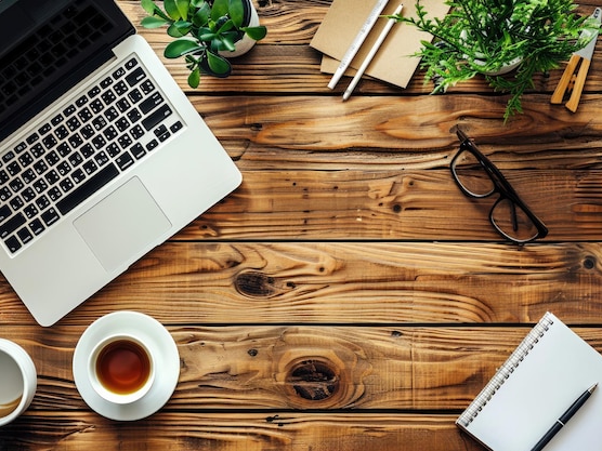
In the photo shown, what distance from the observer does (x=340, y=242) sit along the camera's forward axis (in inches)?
43.9

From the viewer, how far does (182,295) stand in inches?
43.6

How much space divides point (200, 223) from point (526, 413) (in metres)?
0.59

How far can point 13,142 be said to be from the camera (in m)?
1.04

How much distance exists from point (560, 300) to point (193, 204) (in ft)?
1.98

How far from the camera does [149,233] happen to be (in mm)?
1069

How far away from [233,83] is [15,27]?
0.34 metres

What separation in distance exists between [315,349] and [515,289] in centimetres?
34

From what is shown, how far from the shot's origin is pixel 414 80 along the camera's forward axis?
1.12m

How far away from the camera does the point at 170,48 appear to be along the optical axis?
1012 millimetres

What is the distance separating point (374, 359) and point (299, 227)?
0.24 meters

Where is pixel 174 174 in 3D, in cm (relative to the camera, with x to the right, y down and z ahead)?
(-19, -8, 106)

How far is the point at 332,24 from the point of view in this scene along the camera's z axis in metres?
1.12

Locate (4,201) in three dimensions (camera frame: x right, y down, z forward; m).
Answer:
(-0.45, -0.04, 1.03)

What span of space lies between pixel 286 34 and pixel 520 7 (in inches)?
14.7

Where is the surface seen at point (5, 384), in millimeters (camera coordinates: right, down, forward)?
(-458, 247, 1064)

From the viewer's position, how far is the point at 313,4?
1133mm

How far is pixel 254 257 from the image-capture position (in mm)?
1115
